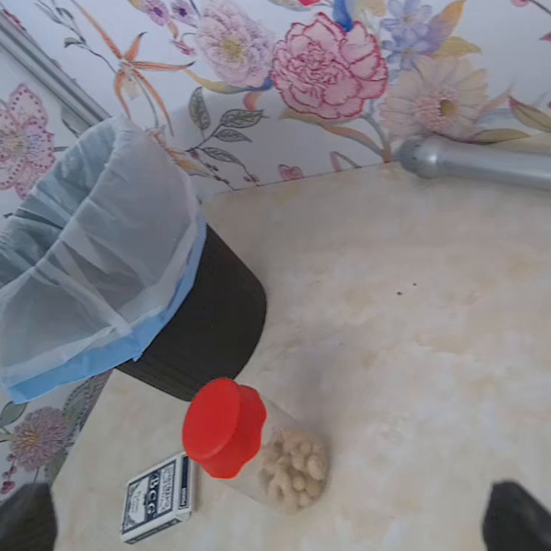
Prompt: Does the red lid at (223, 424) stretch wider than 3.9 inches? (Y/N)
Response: N.

